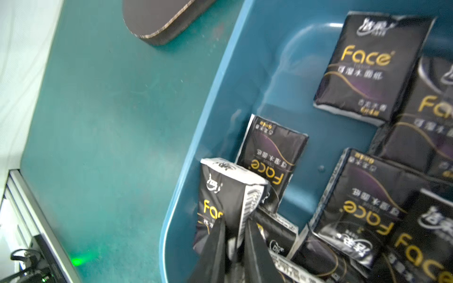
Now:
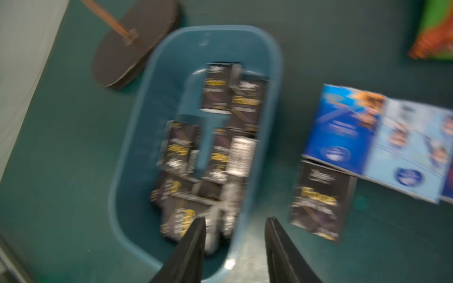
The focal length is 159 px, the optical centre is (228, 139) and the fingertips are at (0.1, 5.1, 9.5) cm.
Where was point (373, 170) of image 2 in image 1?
out of view
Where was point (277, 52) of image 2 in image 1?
out of view
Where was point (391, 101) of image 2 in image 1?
out of view
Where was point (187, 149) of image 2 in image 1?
[280, 175]
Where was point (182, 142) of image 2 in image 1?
[273, 161]
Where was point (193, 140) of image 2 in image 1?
[294, 162]
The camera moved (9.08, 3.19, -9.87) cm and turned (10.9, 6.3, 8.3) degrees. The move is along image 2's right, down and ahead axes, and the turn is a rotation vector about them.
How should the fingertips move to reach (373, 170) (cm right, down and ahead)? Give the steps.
In image 1: out of view, so can't triangulate
Depth ≈ 14.4 cm
Right of the camera ≈ 13.1 cm
Down from the camera ≈ 2.6 cm
Offset = (right, down, depth) - fingertips = (13.1, 2.6, 14.4) - (0.1, 5.1, 9.5) = (13.0, -2.5, 4.9) cm
Between the fingers? no
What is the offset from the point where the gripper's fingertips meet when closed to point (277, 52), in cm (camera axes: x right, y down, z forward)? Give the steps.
In image 1: out of view, so can't triangulate
Depth ≈ 15.2 cm
Right of the camera ≈ 4.6 cm
Down from the camera ≈ -7.8 cm
Offset = (right, down, depth) - fingertips = (4.6, -7.8, 15.2) - (0.1, 5.1, 9.5) = (4.5, -12.9, 5.7) cm
Between the fingers? no
